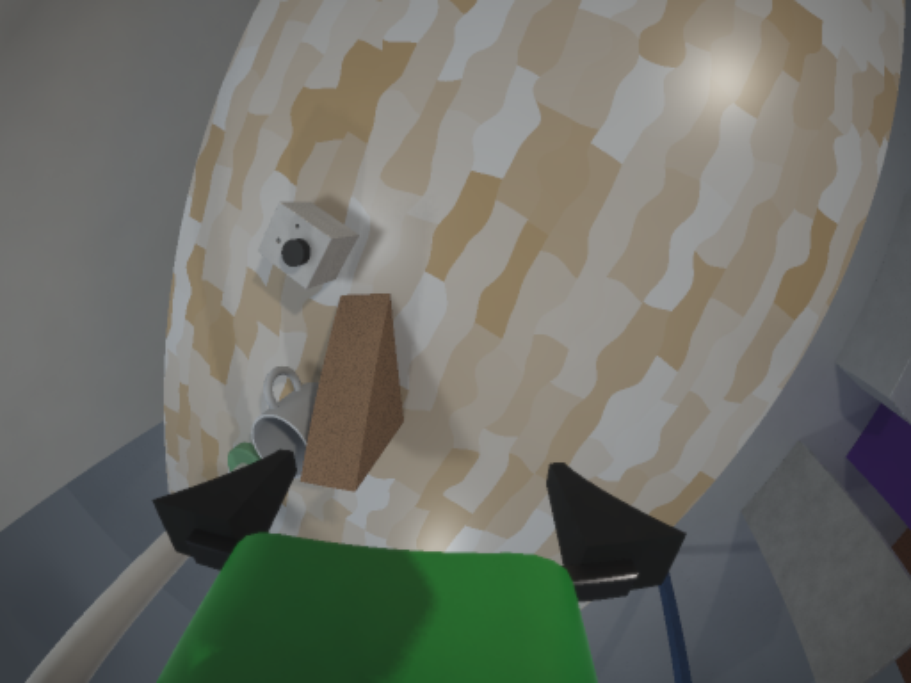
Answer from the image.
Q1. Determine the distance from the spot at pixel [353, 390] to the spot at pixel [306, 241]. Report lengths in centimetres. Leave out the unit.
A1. 14.4

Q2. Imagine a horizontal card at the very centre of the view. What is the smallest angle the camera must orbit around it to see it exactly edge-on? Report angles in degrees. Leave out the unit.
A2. 69

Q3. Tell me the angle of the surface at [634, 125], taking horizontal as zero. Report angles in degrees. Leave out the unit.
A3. 0

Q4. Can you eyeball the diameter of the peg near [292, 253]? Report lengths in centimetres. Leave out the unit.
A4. 2.5

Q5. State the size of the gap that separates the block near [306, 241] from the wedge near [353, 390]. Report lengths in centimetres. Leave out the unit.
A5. 1.7

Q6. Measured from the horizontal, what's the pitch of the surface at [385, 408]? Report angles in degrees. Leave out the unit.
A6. 90

